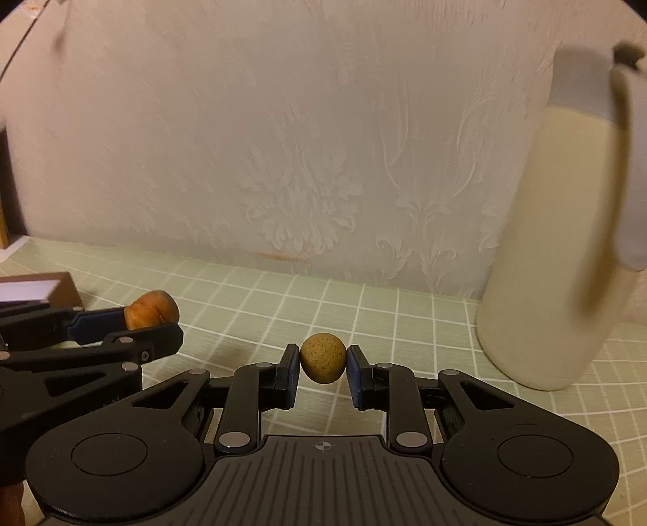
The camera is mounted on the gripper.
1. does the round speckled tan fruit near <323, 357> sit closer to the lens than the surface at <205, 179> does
Yep
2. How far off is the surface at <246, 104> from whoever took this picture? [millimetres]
Approx. 275 millimetres
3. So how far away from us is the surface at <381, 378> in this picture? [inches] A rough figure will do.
Approx. 4 inches
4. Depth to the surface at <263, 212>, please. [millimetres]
Approx. 343 millimetres
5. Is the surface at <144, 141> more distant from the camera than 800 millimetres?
Nope
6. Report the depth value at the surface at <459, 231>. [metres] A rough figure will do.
Approx. 0.30 metres
